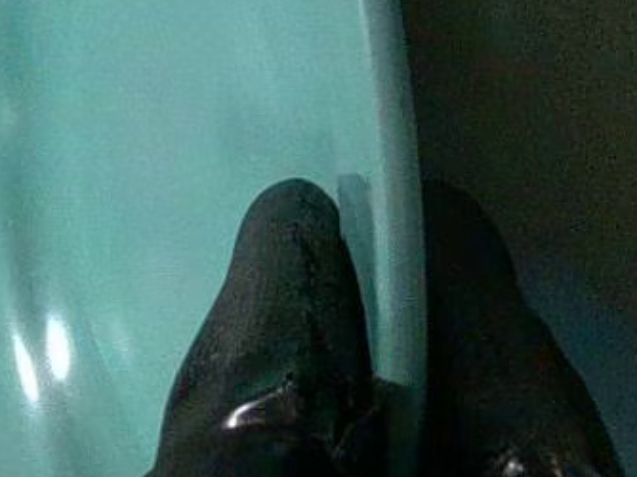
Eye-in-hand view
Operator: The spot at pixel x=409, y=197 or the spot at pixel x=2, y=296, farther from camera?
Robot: spot at pixel x=2, y=296
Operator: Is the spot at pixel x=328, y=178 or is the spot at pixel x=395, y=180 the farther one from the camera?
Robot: spot at pixel x=328, y=178
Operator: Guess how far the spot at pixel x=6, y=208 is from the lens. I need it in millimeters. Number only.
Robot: 210
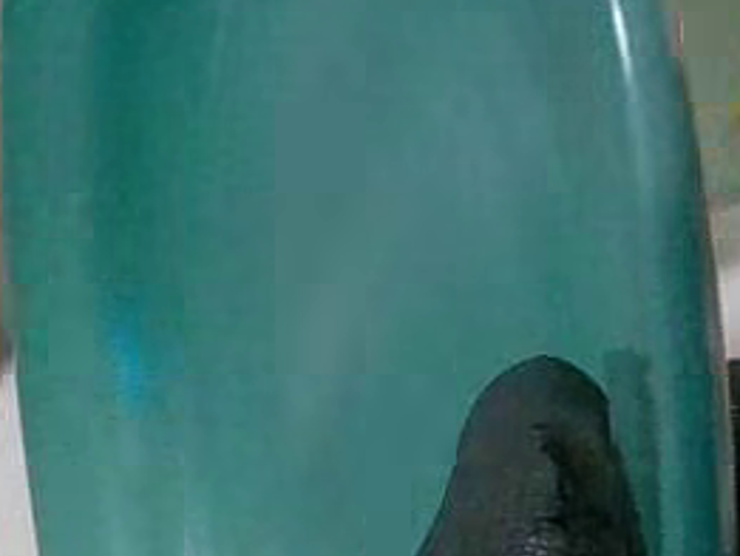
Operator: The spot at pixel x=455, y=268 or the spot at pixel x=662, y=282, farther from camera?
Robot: spot at pixel x=455, y=268
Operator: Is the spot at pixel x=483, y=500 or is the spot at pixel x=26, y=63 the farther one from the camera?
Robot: spot at pixel x=26, y=63
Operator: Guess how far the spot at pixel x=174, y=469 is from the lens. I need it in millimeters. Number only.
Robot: 215
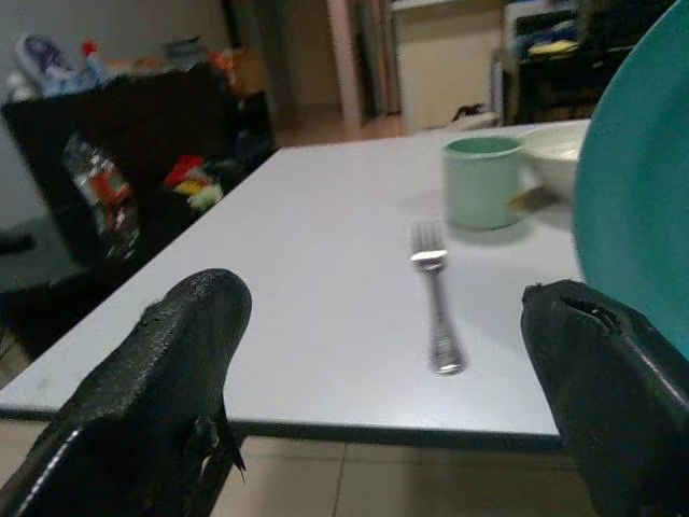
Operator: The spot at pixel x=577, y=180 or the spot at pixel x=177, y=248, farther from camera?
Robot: spot at pixel x=177, y=248
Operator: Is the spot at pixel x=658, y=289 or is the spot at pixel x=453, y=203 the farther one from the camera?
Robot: spot at pixel x=453, y=203
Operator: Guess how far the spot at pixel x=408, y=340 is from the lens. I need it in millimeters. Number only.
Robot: 300
